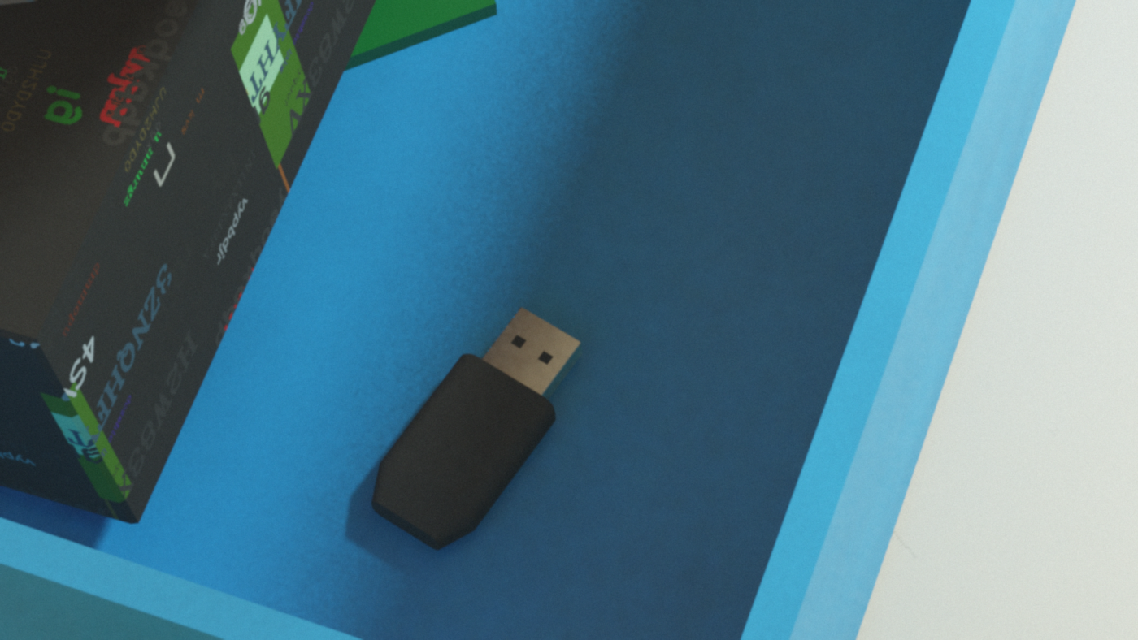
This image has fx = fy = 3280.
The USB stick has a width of 1.9 cm.
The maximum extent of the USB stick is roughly 4.2 cm.
